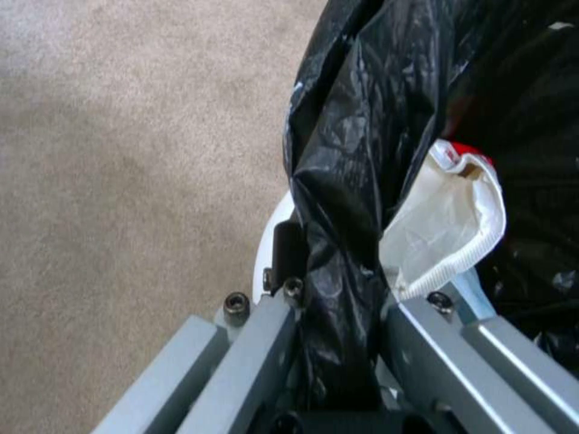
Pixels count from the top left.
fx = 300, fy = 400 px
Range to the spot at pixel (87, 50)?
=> 23.6in from the camera.
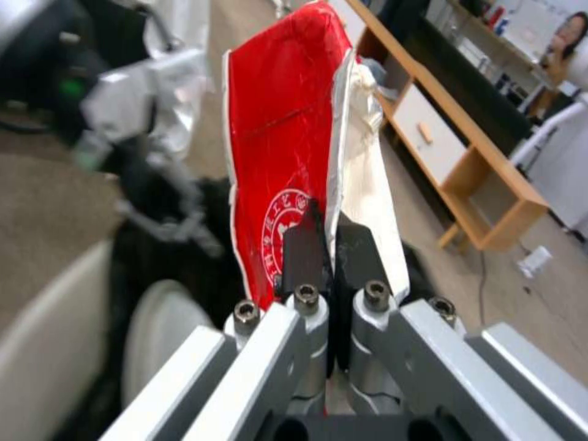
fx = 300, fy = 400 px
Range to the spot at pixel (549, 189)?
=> 132.8in from the camera.
